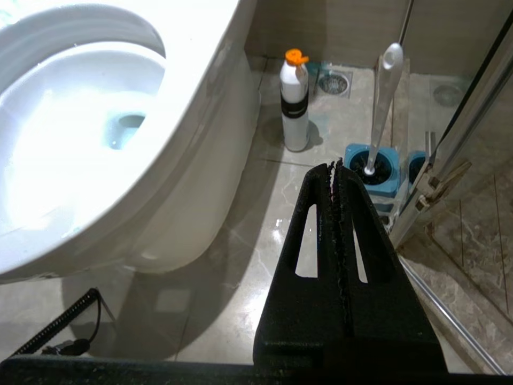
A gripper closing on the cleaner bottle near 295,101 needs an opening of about 0.059 m.
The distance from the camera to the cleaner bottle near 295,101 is 0.712 m.
